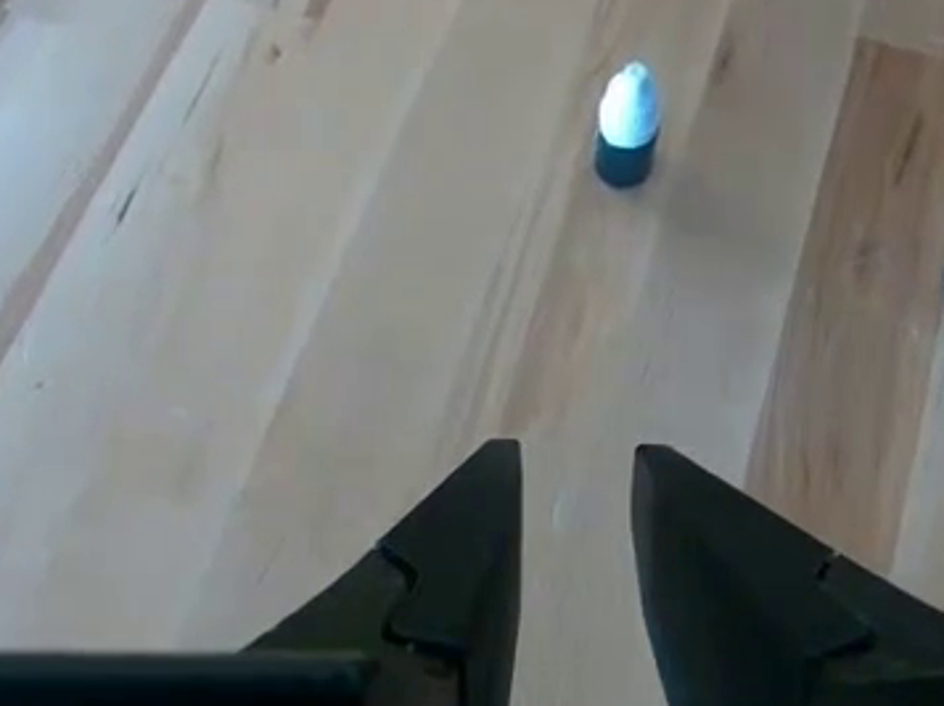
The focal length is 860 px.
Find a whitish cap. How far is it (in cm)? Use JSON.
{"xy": [628, 115], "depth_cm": 24.3}
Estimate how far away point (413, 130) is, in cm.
28.8
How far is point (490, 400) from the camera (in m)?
0.255
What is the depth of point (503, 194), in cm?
27.8
